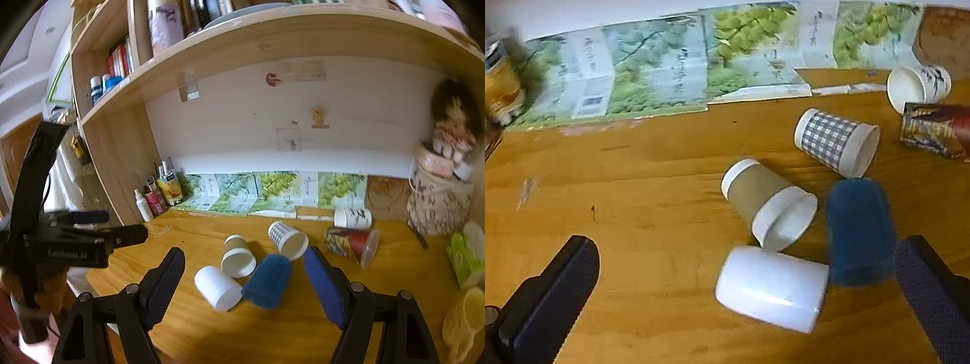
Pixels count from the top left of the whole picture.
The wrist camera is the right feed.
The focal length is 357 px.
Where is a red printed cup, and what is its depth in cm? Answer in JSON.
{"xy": [945, 126], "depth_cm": 37.9}
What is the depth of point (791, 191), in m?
0.33
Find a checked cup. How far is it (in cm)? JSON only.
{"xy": [834, 138], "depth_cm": 37.9}
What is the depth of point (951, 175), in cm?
40.4
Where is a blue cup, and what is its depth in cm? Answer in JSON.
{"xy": [858, 232], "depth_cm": 30.1}
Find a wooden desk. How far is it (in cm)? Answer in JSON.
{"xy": [649, 335], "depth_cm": 29.3}
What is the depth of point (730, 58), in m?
0.56
